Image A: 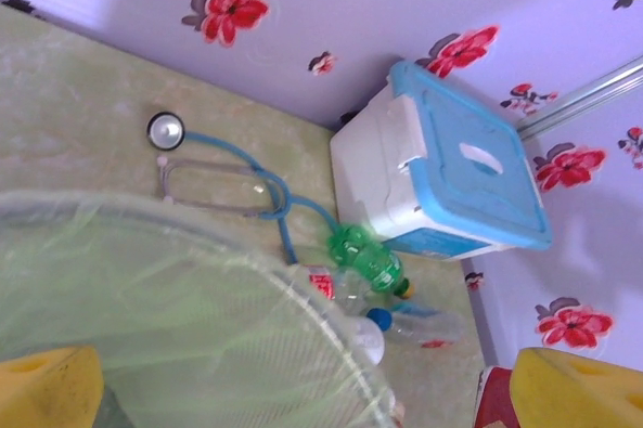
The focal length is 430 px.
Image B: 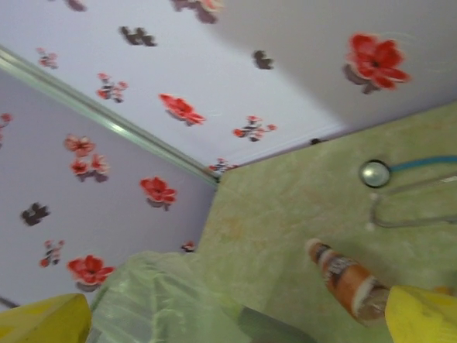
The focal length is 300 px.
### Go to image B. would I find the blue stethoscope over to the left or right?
Right.

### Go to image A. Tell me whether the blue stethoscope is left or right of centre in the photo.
Left.

